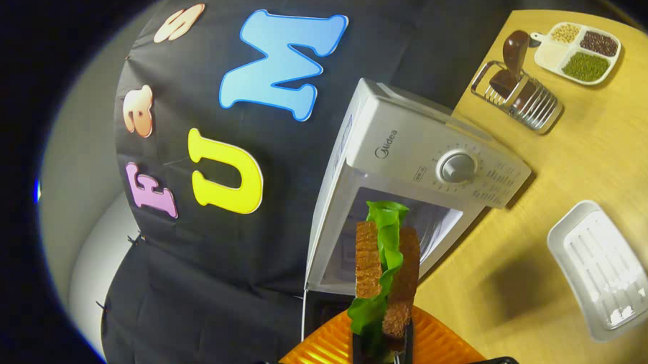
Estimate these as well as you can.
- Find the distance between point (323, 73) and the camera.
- About 52.1cm.
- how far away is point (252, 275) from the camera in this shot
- About 88.9cm.
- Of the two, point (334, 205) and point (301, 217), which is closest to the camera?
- Point (334, 205).
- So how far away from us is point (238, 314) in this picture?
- About 85.6cm.
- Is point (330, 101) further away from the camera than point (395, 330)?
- Yes.
